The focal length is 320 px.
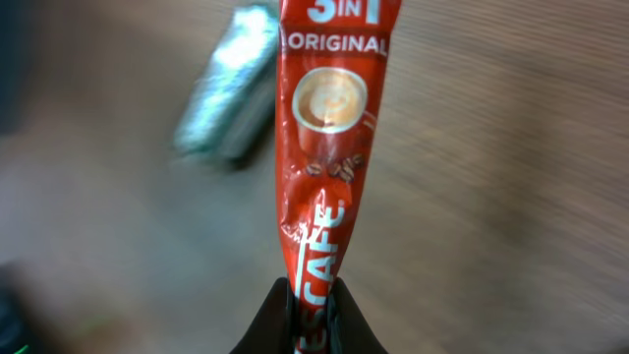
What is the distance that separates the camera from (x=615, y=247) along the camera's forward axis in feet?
0.410

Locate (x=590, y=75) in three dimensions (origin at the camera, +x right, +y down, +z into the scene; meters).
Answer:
(0.112, -0.041, 0.127)

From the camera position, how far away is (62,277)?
327 mm

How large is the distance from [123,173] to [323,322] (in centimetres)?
25.6

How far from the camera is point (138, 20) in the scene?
0.840 ft

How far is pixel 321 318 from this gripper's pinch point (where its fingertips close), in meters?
0.015

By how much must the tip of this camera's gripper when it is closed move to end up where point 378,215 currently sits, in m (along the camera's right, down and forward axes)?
(0.036, -0.014, 0.074)

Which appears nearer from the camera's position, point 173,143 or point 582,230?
point 582,230

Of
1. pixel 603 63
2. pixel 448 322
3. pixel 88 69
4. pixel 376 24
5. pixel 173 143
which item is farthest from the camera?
pixel 88 69

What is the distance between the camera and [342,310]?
0.071 m

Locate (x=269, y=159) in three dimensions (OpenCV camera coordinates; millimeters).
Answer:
(-26, -10, 200)

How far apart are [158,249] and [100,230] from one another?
3.22 inches

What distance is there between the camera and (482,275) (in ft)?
0.483

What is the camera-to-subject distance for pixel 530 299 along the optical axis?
139 millimetres

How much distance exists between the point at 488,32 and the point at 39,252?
1.500 feet

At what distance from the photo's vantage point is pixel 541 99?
5.30 inches

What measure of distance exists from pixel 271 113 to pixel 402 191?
0.298ft

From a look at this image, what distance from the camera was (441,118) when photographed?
6.03 inches

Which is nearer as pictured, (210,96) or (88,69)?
(210,96)

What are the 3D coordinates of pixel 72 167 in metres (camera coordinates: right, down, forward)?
(-0.235, -0.008, 0.310)

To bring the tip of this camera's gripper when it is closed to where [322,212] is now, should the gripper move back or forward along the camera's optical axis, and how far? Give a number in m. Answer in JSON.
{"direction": "back", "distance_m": 0.019}

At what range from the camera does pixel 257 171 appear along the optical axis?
0.205 m

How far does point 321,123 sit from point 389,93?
0.337 ft

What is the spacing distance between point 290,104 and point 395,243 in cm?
11.5

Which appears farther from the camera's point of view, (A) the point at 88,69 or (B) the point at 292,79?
(A) the point at 88,69

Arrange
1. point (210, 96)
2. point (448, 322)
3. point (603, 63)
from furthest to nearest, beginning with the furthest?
point (210, 96), point (448, 322), point (603, 63)

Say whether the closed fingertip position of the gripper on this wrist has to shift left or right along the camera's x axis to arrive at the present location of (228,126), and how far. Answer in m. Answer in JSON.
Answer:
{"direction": "left", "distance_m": 0.047}
